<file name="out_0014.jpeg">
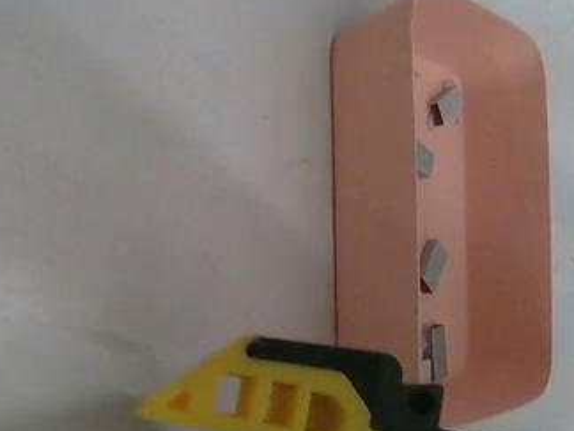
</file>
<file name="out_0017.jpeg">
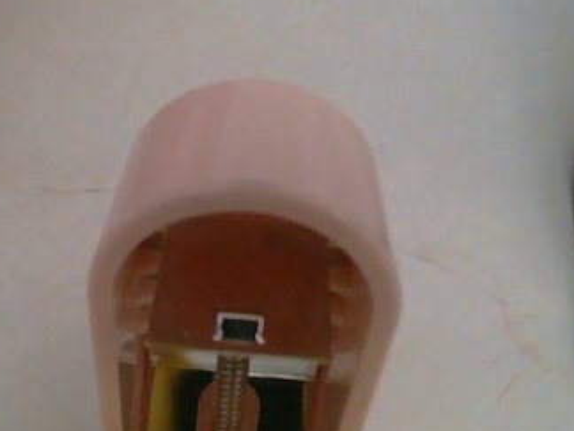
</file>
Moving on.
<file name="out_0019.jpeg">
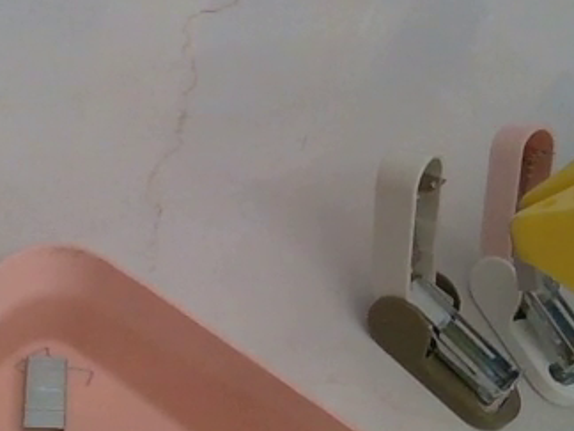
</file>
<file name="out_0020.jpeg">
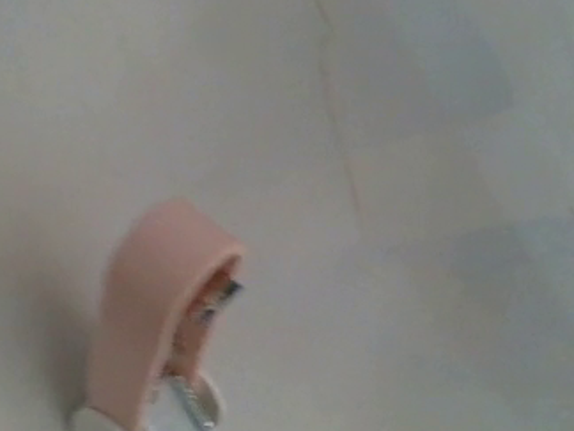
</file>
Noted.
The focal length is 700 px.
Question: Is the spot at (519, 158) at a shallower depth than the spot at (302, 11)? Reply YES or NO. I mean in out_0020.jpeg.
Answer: NO.

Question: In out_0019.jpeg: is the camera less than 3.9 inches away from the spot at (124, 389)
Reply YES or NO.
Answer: NO.

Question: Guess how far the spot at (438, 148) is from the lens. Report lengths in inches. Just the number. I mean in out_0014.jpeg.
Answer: 14.9

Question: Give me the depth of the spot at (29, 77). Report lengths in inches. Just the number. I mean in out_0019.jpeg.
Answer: 12.2

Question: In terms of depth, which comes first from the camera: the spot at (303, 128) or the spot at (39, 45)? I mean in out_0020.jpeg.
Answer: spot at (39, 45)

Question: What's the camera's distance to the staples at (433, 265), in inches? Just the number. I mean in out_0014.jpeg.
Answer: 14.0

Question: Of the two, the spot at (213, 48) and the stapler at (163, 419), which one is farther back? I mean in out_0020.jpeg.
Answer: spot at (213, 48)

